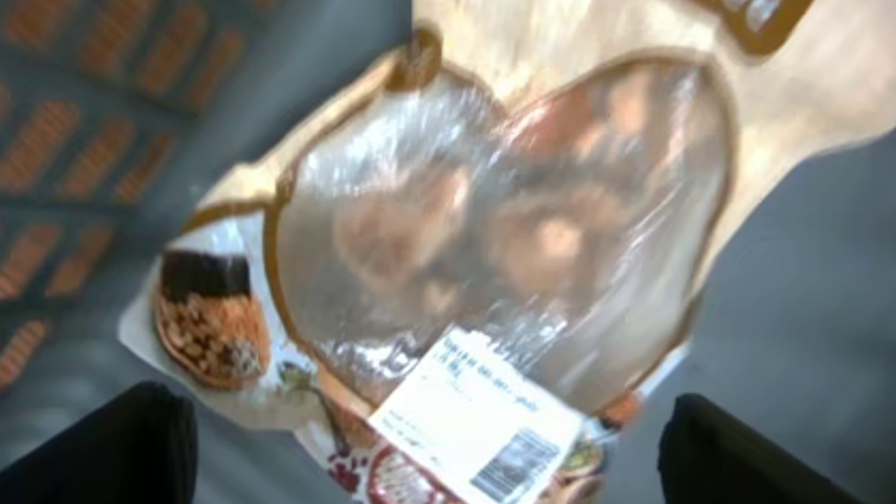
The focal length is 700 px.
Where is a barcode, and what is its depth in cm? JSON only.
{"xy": [513, 473], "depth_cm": 18.9}
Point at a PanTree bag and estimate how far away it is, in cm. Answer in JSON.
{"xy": [417, 297], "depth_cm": 19.5}
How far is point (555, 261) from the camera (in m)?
0.195
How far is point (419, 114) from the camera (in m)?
0.200
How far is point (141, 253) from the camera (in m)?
0.227
